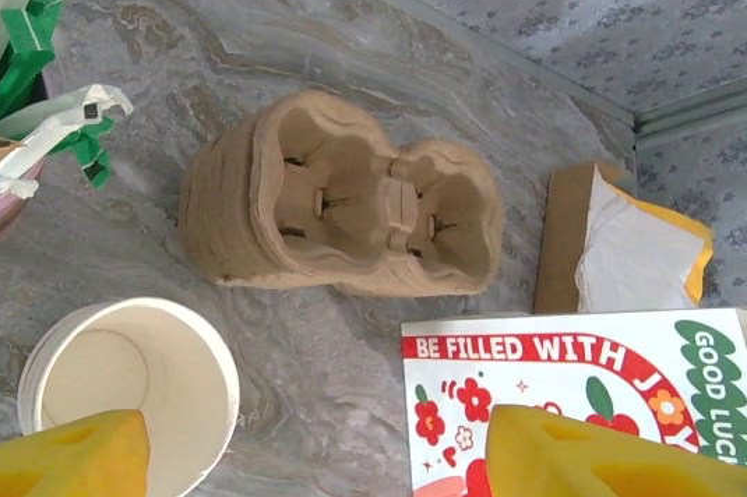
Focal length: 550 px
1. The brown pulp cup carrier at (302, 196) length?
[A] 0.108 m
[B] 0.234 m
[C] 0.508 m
B
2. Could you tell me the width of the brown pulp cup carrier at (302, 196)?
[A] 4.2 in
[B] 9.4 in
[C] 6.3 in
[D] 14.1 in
A
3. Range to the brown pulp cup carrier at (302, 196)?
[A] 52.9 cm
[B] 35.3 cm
B
